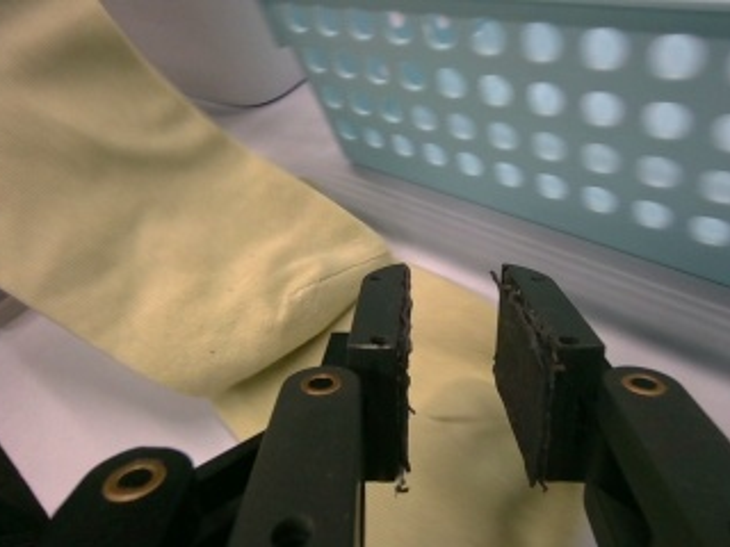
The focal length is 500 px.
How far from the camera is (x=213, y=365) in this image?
0.163 metres

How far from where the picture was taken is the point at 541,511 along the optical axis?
0.112 meters

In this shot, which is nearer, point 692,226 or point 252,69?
point 692,226

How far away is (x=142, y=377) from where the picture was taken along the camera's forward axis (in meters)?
0.182

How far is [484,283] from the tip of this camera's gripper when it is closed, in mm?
52

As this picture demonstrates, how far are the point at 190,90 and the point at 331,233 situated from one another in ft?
0.573

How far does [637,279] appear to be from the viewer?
0.142 metres

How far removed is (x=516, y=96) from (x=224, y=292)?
0.116 m

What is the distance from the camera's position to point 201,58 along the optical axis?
266 millimetres

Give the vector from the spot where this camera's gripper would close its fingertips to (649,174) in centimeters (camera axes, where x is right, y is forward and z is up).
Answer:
(5.2, 0.8, 3.2)

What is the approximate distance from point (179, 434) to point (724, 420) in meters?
0.153

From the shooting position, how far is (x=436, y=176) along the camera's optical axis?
0.184 meters

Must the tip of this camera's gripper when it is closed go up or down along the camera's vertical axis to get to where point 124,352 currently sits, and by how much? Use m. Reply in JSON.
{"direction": "down", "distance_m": 0.019}

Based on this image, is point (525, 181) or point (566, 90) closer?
point (566, 90)

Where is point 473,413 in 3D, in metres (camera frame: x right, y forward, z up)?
(0.030, 0.134, -0.038)

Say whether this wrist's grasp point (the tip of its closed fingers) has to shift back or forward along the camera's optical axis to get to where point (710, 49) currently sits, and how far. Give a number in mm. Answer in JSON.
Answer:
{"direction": "back", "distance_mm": 23}

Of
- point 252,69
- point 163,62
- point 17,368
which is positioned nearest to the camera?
point 17,368

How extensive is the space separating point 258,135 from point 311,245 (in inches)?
4.17

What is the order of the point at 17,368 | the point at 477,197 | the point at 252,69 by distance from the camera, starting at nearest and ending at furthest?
the point at 477,197, the point at 17,368, the point at 252,69

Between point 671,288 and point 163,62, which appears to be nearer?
point 671,288

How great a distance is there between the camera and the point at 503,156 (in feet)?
0.494

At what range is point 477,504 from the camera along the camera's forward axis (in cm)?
11.8

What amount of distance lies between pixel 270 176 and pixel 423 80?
0.256 feet

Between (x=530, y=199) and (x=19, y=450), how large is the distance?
0.191 meters

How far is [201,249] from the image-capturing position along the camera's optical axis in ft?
0.620

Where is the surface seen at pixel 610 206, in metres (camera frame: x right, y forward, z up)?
(0.070, 0.136, 0.019)

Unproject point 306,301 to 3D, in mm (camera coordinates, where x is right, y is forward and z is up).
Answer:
(-19, 169, -10)
